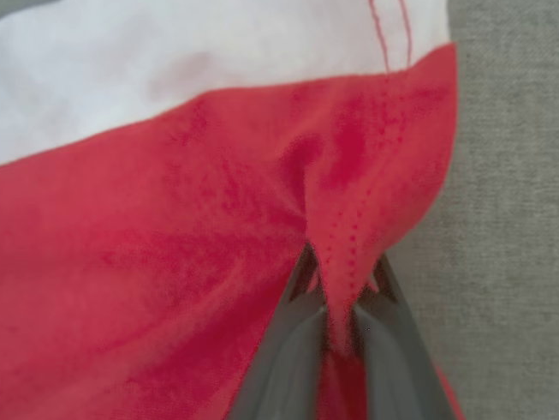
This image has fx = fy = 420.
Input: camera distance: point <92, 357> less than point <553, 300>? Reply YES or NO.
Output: NO
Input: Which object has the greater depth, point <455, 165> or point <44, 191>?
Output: point <44, 191>
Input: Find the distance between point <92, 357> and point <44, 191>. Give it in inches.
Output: 1.8 inches
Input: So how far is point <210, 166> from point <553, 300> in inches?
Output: 3.7 inches
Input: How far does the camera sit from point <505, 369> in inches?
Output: 4.1 inches
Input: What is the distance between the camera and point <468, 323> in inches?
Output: 4.1 inches
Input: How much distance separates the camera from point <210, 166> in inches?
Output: 4.3 inches
